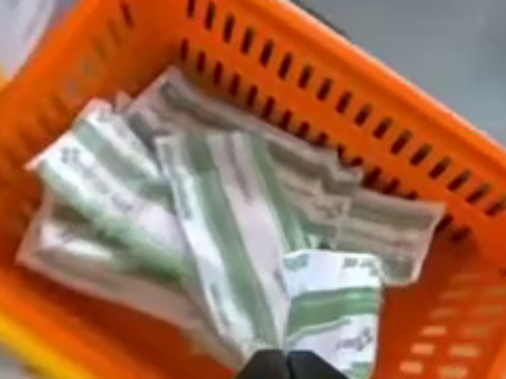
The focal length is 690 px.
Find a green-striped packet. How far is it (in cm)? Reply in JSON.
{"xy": [334, 288], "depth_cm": 20.3}
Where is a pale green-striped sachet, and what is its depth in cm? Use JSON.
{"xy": [237, 213], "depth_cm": 21.0}
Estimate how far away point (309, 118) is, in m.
0.223
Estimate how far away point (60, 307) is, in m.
0.216
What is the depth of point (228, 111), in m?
0.236
